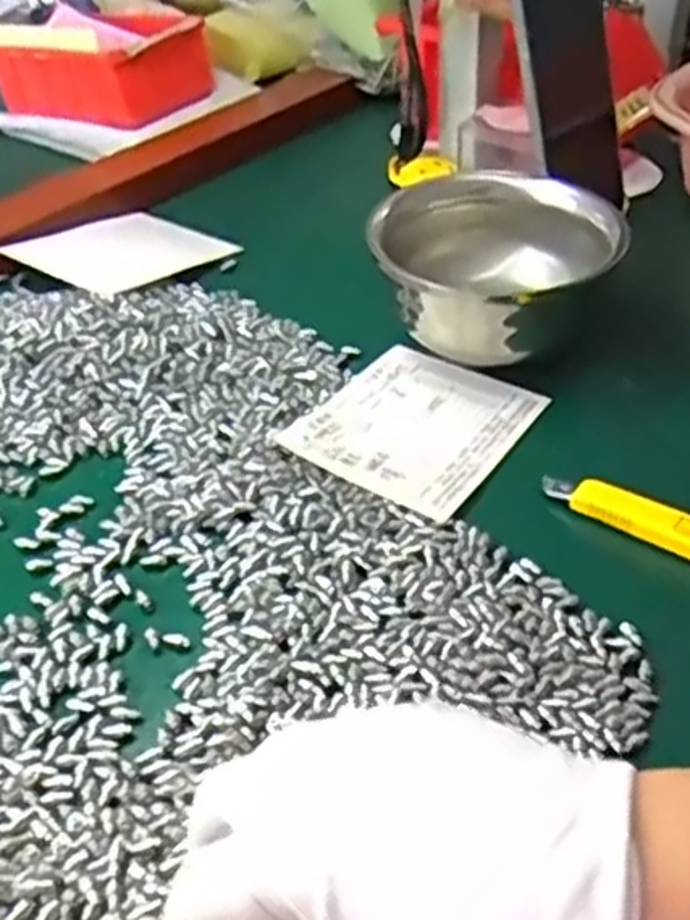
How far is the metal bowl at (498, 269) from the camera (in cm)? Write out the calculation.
Edges: (366, 241), (629, 241)
True size ~ 14.0 cm
Size in the image = 629 - 366 = 263 px
Focal length ~ 980 px
Depth = focal length * true size / size in the image = 980 * 14.0 / 263 = 52.2 cm
